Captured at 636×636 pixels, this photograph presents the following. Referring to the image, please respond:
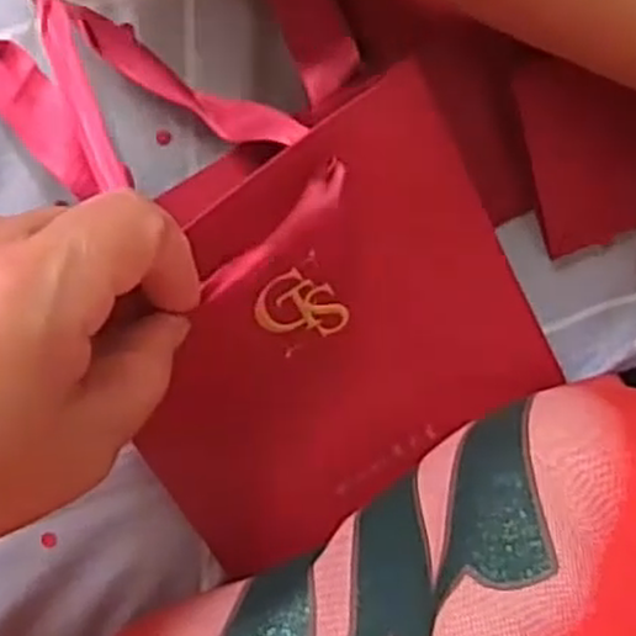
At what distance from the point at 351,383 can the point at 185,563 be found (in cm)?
9.0

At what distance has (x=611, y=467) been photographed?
0.807ft

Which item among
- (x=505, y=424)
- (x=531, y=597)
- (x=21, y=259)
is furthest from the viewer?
(x=505, y=424)

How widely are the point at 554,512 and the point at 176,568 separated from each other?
0.475ft

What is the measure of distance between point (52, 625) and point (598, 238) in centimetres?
24.0

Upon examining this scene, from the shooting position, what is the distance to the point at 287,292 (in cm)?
29.0

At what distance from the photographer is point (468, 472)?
0.877 ft

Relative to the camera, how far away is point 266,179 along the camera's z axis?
264mm

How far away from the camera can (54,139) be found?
0.937 ft

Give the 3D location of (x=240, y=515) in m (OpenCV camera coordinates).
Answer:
(-0.026, 0.068, 0.308)

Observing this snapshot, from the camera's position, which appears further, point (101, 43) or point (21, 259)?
point (101, 43)

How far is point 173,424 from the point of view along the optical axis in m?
0.296

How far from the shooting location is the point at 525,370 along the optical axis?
31.9 centimetres

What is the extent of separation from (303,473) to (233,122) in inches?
4.75

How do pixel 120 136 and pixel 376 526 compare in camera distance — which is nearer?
pixel 376 526

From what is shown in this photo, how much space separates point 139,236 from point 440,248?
0.115 m

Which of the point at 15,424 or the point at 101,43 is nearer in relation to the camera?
the point at 15,424

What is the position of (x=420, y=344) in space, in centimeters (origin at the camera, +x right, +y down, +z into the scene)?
(3.5, 0.9, 30.9)

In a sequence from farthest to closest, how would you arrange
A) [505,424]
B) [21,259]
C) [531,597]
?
1. [505,424]
2. [531,597]
3. [21,259]

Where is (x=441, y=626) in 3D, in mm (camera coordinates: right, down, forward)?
(32, 79, 231)

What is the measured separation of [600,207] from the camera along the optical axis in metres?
0.322

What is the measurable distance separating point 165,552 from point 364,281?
0.401 ft

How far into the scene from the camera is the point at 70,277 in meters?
0.199
